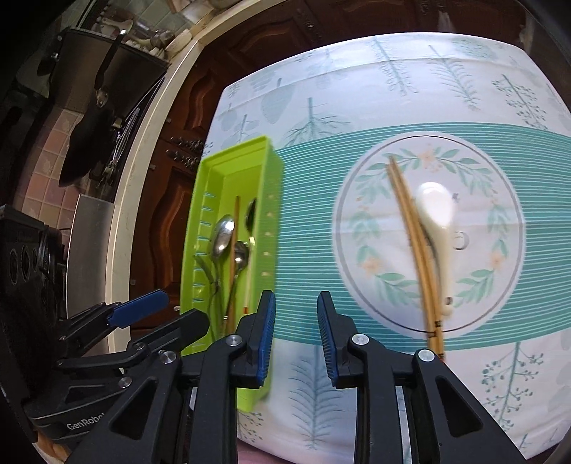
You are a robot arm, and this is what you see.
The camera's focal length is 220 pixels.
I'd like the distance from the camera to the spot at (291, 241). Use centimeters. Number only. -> 23.9
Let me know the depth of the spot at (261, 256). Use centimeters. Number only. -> 21.1
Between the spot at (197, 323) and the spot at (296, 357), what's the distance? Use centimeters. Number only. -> 13.3
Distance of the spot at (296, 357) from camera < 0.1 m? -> Nope
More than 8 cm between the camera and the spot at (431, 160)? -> Yep
